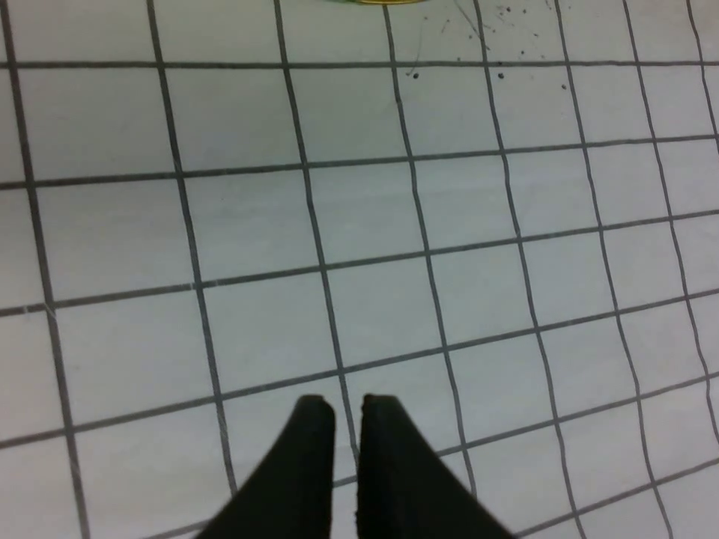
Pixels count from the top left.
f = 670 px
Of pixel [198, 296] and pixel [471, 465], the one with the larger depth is pixel [471, 465].
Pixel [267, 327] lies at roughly 24.6 centimetres from the camera.
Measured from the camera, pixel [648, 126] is 35.6 centimetres away.
